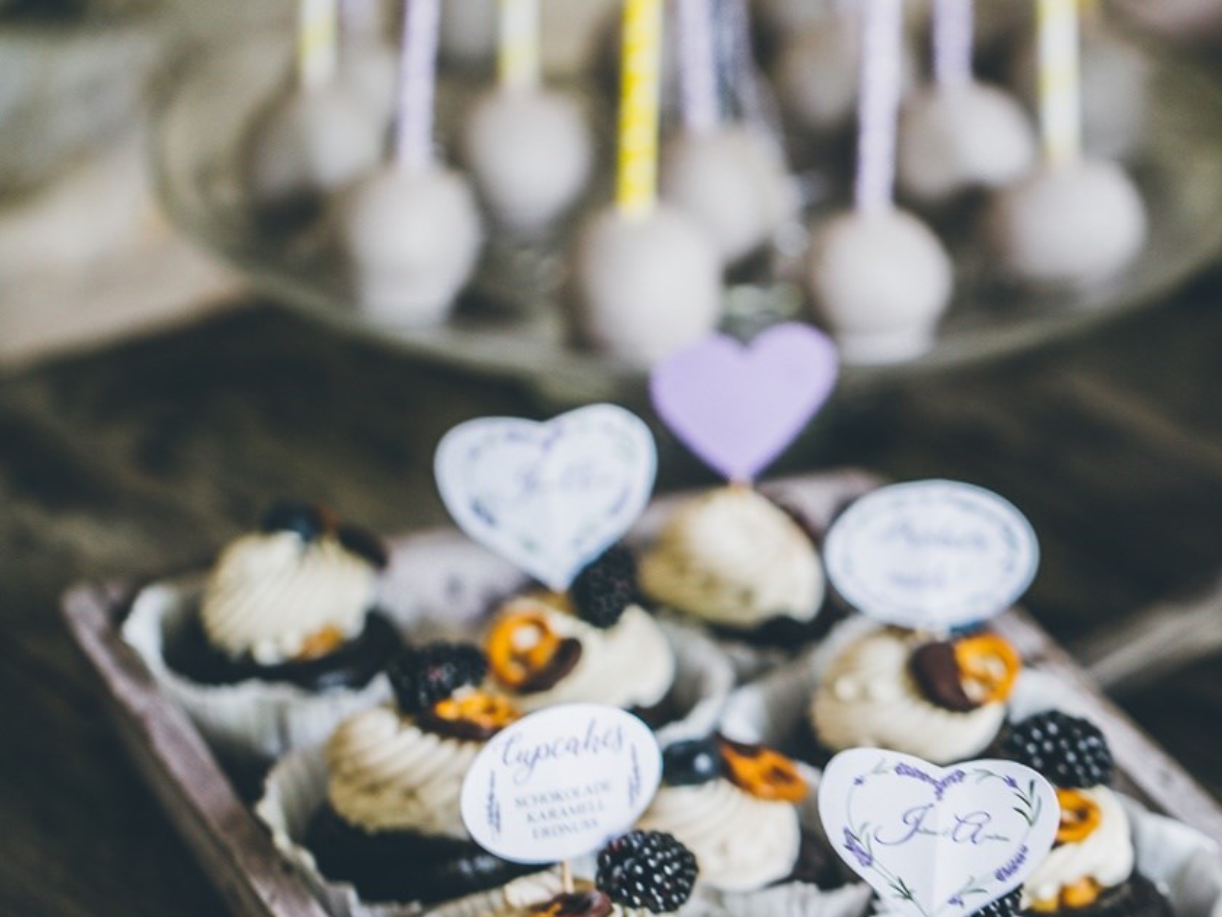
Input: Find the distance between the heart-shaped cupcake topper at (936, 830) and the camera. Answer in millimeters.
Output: 733 millimeters or so.
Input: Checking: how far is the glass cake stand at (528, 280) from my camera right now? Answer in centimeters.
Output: That's 99.1 centimeters.
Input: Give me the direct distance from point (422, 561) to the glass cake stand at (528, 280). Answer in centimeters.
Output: My estimate is 11.4 centimeters.
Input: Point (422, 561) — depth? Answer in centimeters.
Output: Around 90.4 centimeters.
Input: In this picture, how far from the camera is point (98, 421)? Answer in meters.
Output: Depth: 1.067 meters.
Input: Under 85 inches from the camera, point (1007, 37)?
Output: yes
